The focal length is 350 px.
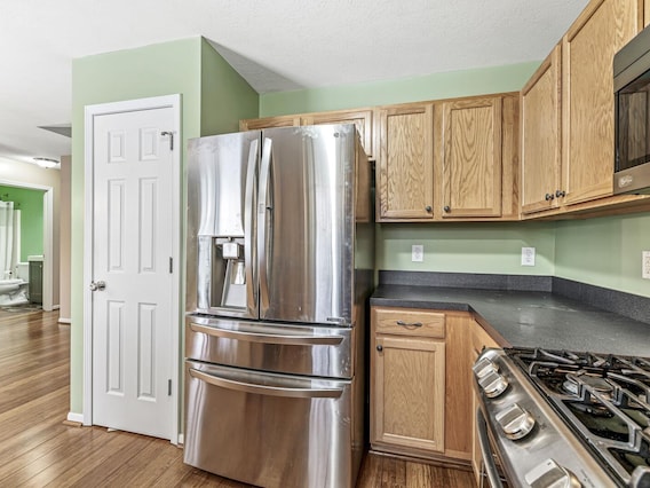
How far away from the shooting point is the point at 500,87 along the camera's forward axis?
247cm

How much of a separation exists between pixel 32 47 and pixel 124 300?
175 centimetres

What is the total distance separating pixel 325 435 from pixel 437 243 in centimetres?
154

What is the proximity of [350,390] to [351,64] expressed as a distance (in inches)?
82.4

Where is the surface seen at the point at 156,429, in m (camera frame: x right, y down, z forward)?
(-1.06, 1.16, 2.19)

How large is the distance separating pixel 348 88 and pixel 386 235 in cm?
118

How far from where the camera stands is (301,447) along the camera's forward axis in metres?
1.64

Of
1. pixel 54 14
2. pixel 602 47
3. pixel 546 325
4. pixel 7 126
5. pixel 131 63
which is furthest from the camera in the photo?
pixel 7 126

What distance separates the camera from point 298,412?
1641 mm

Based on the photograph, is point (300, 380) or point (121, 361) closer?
point (300, 380)

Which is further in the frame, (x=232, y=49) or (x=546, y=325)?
(x=232, y=49)

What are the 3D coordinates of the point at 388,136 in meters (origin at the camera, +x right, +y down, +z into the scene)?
(0.42, -0.70, 2.31)

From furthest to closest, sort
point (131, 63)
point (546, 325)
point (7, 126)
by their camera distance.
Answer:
point (7, 126)
point (131, 63)
point (546, 325)

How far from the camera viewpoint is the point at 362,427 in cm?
189

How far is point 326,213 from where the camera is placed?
5.48ft

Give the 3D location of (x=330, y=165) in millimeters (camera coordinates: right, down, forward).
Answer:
(24, -372, 1667)

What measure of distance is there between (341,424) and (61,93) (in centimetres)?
347

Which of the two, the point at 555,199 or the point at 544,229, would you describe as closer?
the point at 555,199

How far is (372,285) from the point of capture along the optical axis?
2382mm

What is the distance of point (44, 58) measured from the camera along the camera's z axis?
2.41 metres

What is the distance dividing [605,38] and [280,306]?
1641mm

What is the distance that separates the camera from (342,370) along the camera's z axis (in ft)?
5.37

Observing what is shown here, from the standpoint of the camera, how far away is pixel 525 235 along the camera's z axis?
96.6 inches
